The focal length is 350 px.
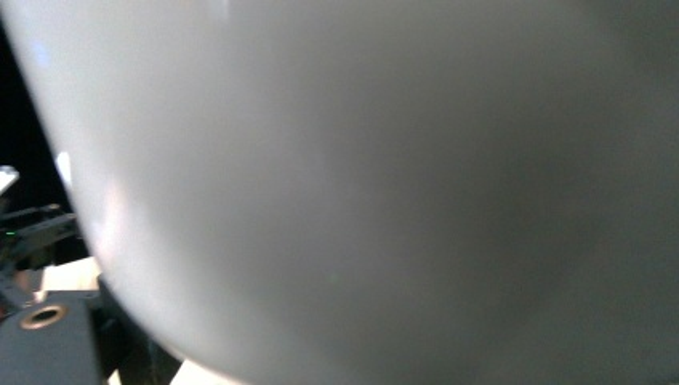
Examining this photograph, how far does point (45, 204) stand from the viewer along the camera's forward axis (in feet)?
1.210

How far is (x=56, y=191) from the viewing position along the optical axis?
1.237 feet

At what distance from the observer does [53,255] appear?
33.7 centimetres
